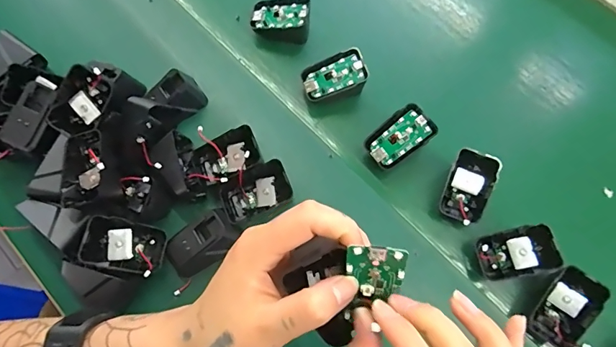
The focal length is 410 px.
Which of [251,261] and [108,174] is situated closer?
[251,261]

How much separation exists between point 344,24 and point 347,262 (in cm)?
41.1

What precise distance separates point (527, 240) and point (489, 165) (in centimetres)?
8.0

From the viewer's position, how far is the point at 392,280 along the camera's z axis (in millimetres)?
227

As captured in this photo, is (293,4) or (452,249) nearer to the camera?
(452,249)

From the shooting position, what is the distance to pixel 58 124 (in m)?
0.396

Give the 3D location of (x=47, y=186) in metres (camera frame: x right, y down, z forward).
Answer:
(-0.243, 0.012, 0.382)

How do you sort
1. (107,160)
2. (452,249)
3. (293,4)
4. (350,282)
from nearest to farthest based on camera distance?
(350,282) < (107,160) < (452,249) < (293,4)

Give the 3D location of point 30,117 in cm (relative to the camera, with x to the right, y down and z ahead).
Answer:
(-26.5, -5.3, 39.1)

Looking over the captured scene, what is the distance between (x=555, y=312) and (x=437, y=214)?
0.137 metres

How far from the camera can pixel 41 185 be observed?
14.99 inches

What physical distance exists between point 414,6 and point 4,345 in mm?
538

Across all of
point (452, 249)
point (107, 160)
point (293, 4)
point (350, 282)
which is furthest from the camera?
point (293, 4)

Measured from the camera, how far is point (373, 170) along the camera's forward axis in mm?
442

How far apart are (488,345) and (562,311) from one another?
0.763 feet

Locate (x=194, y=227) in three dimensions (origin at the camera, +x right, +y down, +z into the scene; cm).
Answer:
(-10.6, 5.0, 38.3)

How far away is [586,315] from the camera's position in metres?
0.368

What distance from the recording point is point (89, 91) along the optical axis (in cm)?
39.0

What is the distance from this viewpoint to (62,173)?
38.4 centimetres

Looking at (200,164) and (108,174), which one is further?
(200,164)

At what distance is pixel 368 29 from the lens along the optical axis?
541 mm

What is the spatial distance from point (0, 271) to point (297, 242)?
97.0cm

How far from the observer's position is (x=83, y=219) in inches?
15.04
